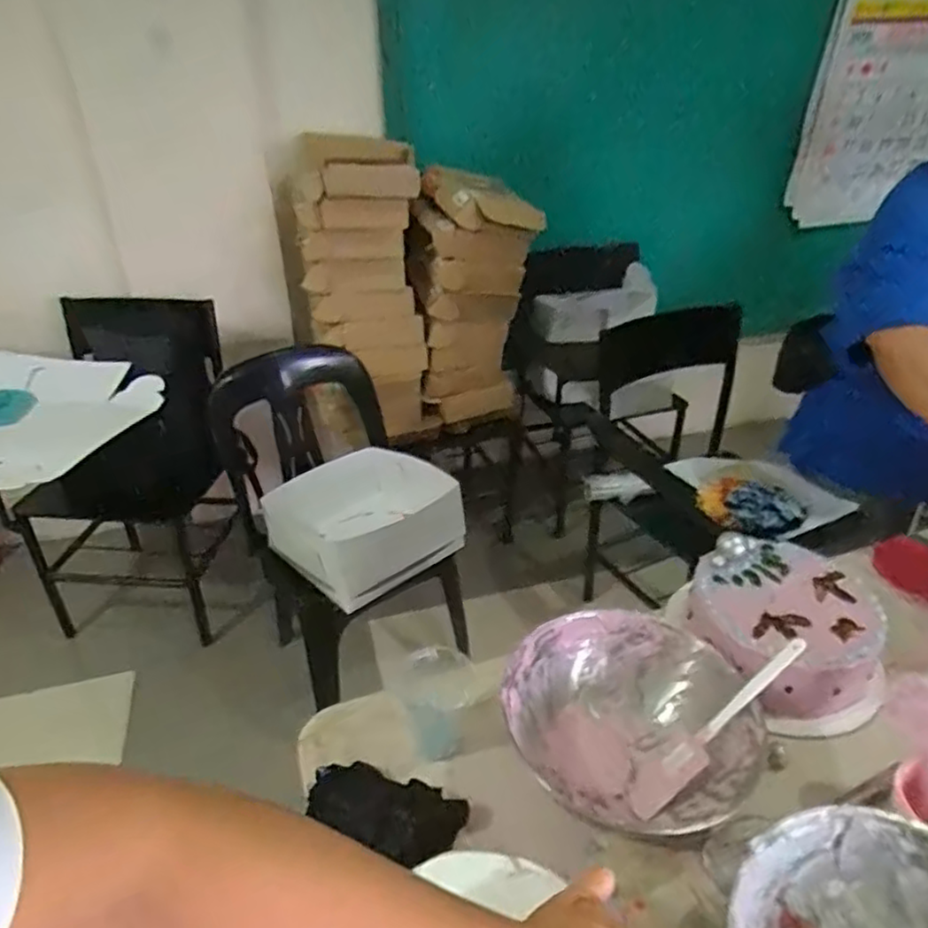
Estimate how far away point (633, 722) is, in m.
0.642
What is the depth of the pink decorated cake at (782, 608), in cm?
79.2
